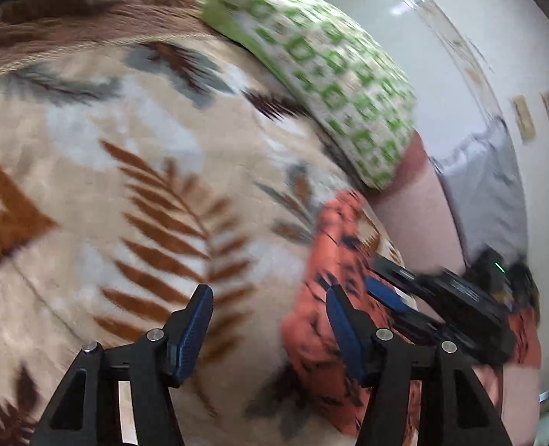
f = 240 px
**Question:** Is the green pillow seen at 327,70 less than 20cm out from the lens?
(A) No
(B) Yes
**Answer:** A

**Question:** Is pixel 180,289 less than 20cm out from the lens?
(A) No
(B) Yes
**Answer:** B

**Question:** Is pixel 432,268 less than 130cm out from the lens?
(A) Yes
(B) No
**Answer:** A

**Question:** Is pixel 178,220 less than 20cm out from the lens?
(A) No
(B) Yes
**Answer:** B

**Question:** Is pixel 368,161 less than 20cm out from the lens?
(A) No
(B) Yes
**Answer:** A

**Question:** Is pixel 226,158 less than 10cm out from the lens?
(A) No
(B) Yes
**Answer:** A

